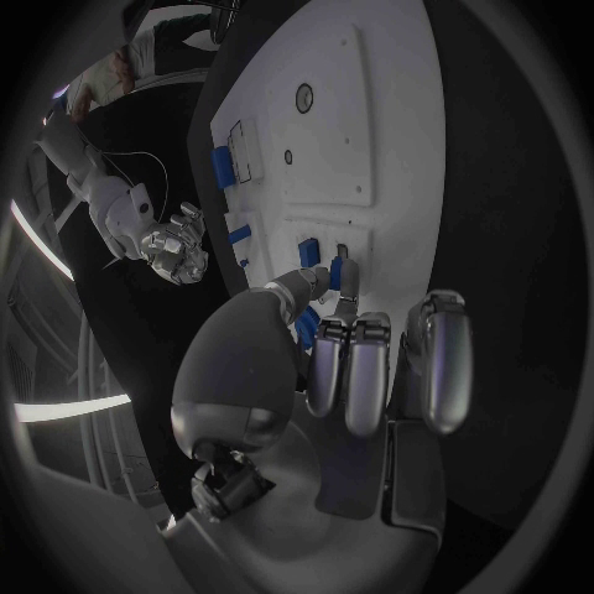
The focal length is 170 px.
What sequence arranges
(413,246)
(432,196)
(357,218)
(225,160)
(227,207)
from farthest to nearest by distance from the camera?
(227,207), (225,160), (357,218), (413,246), (432,196)

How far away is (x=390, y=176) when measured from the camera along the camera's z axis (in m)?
0.099

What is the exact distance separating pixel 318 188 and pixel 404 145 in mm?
80

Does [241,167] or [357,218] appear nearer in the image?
[357,218]

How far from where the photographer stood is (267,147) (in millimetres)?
179

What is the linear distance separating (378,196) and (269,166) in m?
0.147

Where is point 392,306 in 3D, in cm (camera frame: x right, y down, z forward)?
(8.5, 0.6, 14.2)

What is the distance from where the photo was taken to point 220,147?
23.0cm

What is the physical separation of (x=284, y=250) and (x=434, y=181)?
197 millimetres

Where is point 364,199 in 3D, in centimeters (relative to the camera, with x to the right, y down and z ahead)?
(4.9, -6.0, 11.5)

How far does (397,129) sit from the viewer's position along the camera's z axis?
0.080m

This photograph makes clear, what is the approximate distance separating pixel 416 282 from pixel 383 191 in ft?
0.205

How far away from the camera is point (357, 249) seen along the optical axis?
13.9cm

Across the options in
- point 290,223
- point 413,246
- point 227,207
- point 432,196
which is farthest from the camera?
point 227,207

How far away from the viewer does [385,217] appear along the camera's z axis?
0.116 m

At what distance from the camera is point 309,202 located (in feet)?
0.520

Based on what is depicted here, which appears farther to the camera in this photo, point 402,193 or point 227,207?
point 227,207

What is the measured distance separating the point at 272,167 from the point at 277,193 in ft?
0.092

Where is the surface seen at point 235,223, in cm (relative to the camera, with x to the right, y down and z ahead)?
(-12.8, -11.9, 30.9)

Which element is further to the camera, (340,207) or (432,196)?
(340,207)

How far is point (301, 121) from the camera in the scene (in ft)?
0.401

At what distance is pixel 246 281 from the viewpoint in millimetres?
454

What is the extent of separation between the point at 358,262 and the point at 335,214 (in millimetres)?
43
